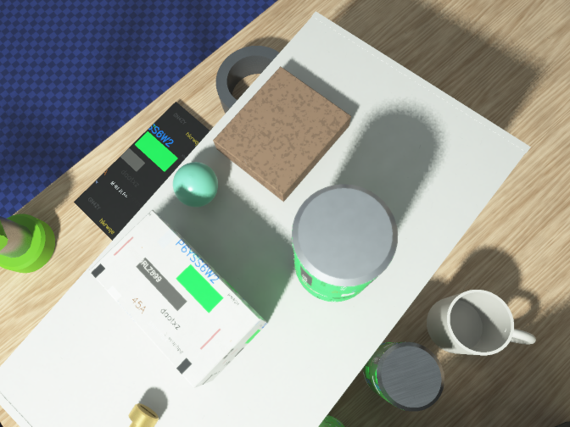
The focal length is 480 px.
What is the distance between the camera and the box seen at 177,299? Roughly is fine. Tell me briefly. About 35 cm.
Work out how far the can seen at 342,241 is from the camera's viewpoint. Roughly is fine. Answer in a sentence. That's 30 cm.
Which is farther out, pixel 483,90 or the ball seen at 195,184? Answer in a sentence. That's pixel 483,90.
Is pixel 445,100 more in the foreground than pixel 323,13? Yes.
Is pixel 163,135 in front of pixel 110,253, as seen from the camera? No.
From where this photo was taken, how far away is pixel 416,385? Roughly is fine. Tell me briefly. About 49 cm.
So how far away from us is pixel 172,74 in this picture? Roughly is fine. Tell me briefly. Estimated at 174 cm.
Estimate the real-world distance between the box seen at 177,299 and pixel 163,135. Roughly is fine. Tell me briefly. 40 cm or so.
